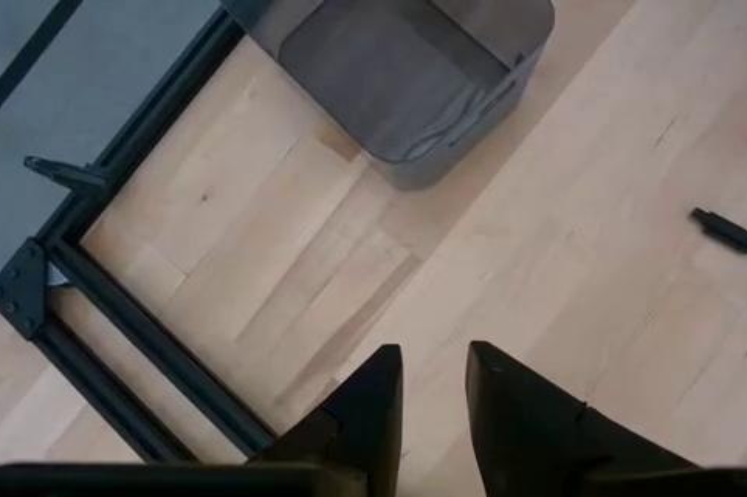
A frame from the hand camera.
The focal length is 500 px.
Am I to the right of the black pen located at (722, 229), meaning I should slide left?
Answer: no
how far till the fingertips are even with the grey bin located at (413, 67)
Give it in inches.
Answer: 12.6 inches
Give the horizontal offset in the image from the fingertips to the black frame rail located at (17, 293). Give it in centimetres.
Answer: 29.2 centimetres left
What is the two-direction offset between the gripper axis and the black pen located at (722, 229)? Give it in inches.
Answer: 8.4 inches right / 0.9 inches down
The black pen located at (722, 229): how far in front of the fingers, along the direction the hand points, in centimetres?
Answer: 22.0 centimetres
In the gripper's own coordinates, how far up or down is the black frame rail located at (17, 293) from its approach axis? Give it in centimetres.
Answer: 8.4 centimetres down
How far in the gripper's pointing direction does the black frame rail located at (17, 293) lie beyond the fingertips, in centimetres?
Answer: 26.4 centimetres
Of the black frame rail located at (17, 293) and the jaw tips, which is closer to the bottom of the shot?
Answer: the jaw tips
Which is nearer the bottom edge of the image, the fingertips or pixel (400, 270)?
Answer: the fingertips
